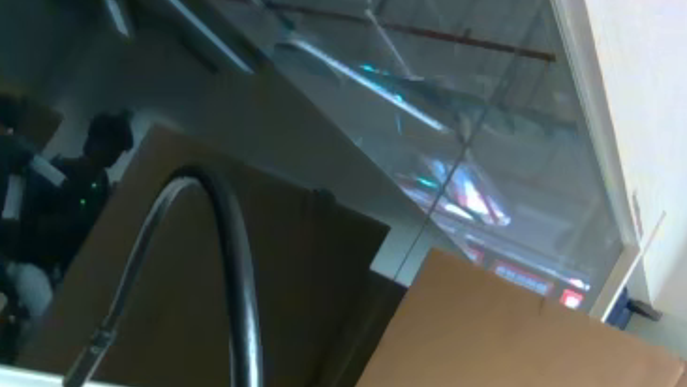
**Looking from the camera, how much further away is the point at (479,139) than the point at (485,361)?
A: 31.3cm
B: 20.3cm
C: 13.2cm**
A: 31.3cm

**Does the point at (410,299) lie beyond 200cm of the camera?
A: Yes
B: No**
B: No

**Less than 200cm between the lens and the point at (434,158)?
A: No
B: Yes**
B: Yes

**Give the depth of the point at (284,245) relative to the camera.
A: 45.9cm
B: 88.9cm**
B: 88.9cm

